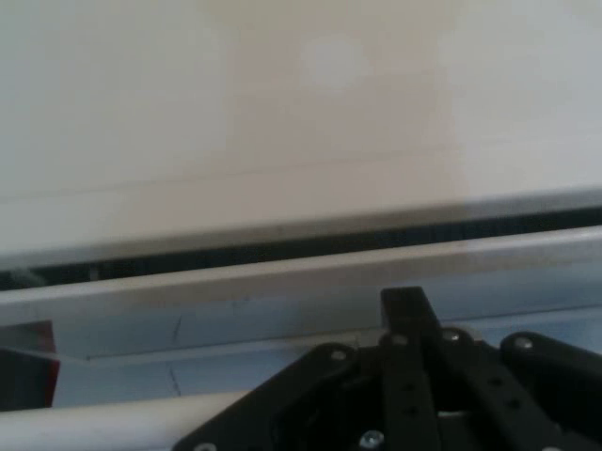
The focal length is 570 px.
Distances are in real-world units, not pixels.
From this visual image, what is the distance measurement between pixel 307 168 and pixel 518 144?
69 mm

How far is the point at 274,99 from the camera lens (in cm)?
20.4

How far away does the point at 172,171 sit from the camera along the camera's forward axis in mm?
196

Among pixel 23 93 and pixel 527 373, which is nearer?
pixel 527 373

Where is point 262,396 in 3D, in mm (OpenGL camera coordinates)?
(-8, -35, -115)

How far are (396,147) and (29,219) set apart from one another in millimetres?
126

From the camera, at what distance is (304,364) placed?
0.126 metres

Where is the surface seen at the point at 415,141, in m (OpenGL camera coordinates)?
(0.038, 0.028, -0.191)

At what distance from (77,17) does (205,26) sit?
53mm

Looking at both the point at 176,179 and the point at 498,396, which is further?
the point at 176,179

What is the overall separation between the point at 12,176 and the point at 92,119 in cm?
3.4

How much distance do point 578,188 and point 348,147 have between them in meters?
0.074

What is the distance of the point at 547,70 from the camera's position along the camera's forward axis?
0.197 meters

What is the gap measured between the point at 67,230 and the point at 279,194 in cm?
7.2

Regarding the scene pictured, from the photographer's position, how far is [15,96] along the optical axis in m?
0.217

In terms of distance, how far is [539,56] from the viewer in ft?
0.653

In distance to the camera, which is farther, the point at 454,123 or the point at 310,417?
the point at 454,123

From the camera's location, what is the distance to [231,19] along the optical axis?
0.221 metres

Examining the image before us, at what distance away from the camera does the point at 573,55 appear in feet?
0.648

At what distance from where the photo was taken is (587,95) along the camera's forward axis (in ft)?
0.627

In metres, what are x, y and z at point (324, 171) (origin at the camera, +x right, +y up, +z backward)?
(0.008, 0.018, -0.190)
